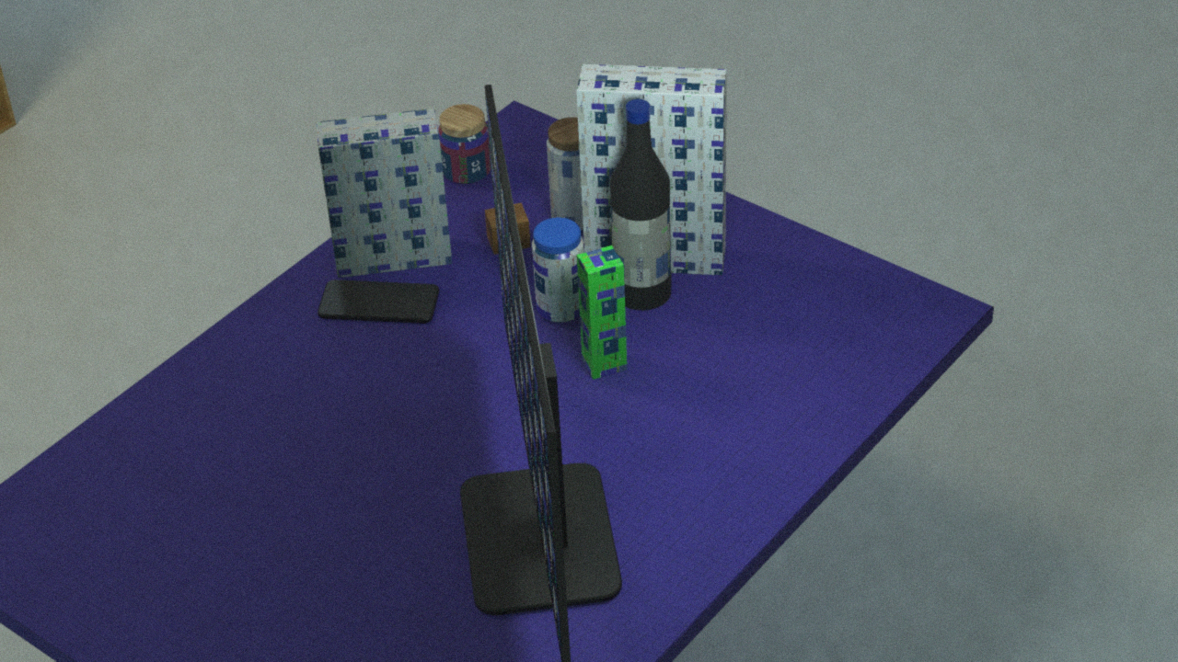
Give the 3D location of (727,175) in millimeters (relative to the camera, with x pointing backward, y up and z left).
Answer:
(-4020, 298, -264)

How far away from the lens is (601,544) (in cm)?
244.3

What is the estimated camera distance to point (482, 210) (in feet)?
9.65

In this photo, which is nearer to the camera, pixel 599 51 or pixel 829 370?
pixel 829 370

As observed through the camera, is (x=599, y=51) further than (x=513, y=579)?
Yes

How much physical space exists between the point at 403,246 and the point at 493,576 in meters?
0.58

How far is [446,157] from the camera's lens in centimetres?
296.1

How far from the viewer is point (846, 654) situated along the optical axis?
312.9 centimetres

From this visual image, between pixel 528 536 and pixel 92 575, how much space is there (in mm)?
509

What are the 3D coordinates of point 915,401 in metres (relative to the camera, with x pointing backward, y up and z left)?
(-2.652, -0.089, -0.411)

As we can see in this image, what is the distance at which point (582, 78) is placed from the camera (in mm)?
2661

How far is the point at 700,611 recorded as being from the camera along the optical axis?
2.37m

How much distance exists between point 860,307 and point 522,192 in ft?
1.72

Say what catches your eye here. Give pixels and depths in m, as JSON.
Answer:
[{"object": "jar", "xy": [464, 143], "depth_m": 2.933}]

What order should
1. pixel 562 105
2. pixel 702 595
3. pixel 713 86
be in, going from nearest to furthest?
pixel 702 595 → pixel 713 86 → pixel 562 105

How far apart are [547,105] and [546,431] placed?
2.31m

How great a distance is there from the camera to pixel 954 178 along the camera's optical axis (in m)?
3.98

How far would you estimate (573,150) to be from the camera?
280.2 cm
